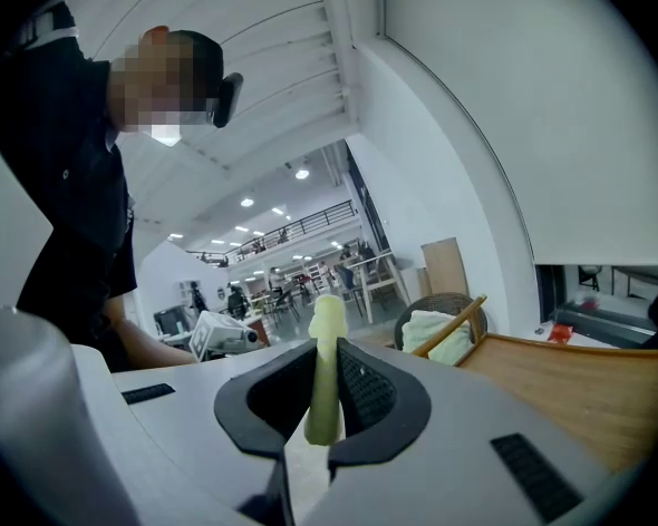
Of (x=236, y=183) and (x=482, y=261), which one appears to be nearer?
(x=482, y=261)

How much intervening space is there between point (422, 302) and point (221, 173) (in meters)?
2.74

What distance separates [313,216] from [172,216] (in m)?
3.16

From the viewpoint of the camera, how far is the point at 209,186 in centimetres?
214.4

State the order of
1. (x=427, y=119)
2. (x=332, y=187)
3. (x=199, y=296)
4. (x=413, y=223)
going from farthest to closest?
(x=332, y=187), (x=199, y=296), (x=413, y=223), (x=427, y=119)

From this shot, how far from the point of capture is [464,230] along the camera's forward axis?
77.5 centimetres

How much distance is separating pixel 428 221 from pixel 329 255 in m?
3.21

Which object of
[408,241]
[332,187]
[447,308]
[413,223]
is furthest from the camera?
[332,187]

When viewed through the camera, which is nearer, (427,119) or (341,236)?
(427,119)

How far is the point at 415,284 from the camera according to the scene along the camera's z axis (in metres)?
1.75

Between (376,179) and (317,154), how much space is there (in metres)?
2.52

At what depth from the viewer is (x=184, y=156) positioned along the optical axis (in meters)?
1.31

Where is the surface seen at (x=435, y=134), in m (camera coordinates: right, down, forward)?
(0.558, -0.665, 0.654)

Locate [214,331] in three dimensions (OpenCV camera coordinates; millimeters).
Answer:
(-152, 93, 191)

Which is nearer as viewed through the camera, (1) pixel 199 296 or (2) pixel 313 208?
(1) pixel 199 296

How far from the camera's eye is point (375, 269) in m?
2.07

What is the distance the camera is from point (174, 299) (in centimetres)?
339.0

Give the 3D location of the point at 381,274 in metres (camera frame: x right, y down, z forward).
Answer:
(0.645, 0.144, 1.997)

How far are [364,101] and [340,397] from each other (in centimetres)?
208.8

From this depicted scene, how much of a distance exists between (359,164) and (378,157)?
4.121 ft

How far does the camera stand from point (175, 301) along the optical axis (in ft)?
11.16

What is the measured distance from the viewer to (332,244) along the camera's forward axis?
167.71 inches

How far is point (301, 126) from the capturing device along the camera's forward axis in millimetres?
1779
